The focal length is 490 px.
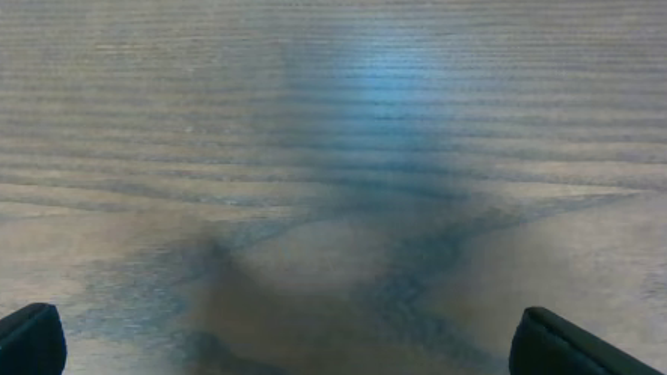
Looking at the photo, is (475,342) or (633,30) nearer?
(475,342)

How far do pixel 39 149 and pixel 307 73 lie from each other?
119 mm

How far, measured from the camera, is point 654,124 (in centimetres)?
20.9

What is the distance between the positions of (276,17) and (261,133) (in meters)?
0.062

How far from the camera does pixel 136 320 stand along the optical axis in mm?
171

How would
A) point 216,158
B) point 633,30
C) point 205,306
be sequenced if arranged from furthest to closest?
point 633,30, point 216,158, point 205,306

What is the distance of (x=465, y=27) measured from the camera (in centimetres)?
22.4

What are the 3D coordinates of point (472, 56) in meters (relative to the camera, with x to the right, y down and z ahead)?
(0.060, -0.058, 0.218)

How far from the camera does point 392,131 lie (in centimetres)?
20.3

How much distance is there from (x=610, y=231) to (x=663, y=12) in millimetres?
113

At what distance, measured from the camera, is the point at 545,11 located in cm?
22.9

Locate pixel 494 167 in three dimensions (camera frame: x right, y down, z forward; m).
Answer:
(0.062, -0.008, 0.199)

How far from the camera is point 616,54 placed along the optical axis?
221 millimetres

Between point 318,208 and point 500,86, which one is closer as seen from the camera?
point 318,208

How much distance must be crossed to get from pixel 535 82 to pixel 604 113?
0.029m

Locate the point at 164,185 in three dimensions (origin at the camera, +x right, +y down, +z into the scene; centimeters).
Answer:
(-6.8, -0.1, 19.0)

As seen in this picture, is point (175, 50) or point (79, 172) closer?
point (79, 172)

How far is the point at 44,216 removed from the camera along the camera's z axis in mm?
183

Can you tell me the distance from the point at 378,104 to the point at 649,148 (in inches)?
4.22

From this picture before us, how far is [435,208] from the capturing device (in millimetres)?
191

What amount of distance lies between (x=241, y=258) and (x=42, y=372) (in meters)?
0.097

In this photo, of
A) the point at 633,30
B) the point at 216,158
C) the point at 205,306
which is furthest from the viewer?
the point at 633,30

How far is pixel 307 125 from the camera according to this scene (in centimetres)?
20.2
